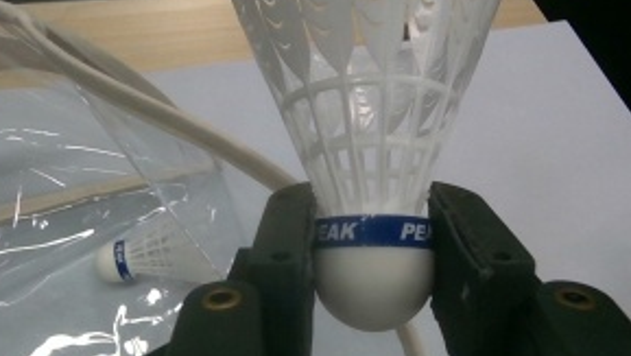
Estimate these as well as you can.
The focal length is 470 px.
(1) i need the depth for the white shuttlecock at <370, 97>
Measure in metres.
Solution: 0.090 meters
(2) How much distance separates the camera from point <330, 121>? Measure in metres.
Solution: 0.091 meters
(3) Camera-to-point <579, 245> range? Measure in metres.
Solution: 0.453 meters
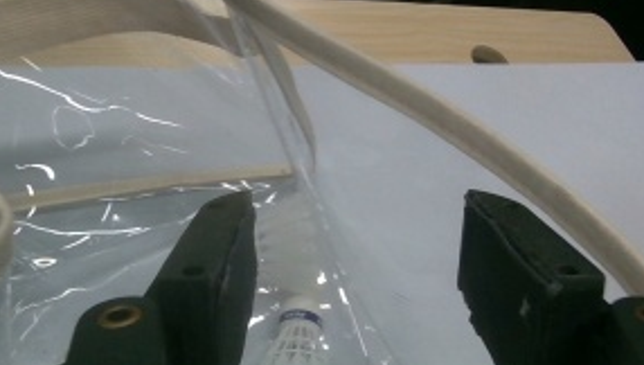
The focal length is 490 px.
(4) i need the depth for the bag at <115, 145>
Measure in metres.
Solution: 0.312 meters
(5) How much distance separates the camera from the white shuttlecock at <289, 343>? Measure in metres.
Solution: 0.256 meters
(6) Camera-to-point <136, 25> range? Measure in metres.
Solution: 0.242 meters
